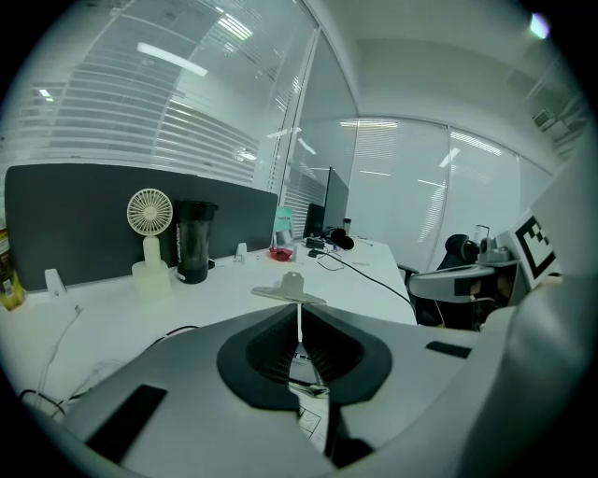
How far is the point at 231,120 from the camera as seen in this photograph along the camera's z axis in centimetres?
36.1

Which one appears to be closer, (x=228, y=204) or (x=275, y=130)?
(x=228, y=204)

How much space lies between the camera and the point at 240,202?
42.3 cm

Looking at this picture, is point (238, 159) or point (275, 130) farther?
point (275, 130)

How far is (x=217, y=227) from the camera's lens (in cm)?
37.8

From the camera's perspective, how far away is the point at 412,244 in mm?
1359

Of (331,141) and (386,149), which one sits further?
(386,149)

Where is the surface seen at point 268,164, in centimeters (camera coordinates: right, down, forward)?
(-12.9, -31.2, 55.1)

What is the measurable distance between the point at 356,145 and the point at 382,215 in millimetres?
975

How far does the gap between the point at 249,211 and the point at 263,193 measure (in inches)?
3.58

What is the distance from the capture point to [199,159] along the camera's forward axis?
0.326m

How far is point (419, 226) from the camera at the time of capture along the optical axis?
1.313 meters

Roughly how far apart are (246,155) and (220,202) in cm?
22.0

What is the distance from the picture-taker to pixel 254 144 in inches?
18.35

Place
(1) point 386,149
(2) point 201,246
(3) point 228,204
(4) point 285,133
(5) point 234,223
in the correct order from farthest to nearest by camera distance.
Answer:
(1) point 386,149 > (4) point 285,133 > (5) point 234,223 > (3) point 228,204 > (2) point 201,246

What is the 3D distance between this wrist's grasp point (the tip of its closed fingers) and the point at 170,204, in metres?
0.304

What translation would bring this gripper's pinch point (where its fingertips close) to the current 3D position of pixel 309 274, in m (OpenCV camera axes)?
(0.028, 0.070, 0.363)

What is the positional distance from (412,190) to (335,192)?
1.188 metres

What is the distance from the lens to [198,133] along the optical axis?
297 mm

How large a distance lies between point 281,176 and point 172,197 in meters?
0.461

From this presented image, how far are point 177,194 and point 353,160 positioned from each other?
189.9cm

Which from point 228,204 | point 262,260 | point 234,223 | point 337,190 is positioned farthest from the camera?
point 337,190

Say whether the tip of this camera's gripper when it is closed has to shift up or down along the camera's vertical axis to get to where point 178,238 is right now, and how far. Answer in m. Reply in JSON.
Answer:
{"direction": "up", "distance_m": 0.053}

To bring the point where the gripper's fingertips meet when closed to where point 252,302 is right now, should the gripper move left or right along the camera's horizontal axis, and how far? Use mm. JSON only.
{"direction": "left", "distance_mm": 109}

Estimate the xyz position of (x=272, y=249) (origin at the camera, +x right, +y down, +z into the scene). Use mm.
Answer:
(-110, 48, 572)

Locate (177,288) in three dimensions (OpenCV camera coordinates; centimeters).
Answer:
(-27.4, 11.2, 24.8)

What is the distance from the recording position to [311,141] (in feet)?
2.487
